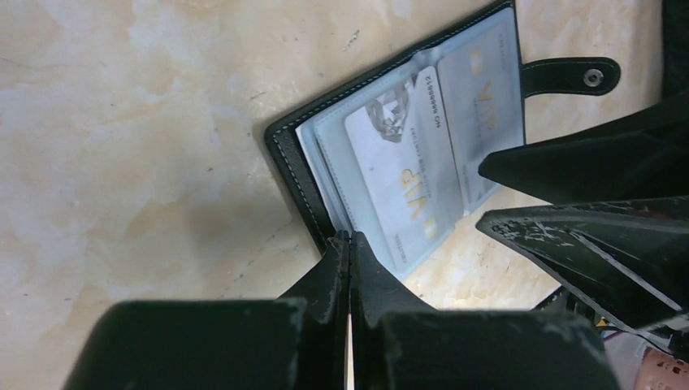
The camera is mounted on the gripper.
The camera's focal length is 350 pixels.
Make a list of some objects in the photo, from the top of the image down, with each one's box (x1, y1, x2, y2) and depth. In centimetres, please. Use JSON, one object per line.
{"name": "black leather card holder", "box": [265, 1, 621, 253], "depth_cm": 19.5}
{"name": "white VIP card", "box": [438, 18, 524, 213], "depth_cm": 18.0}
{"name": "white VIP card", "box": [344, 67, 462, 273], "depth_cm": 15.6}

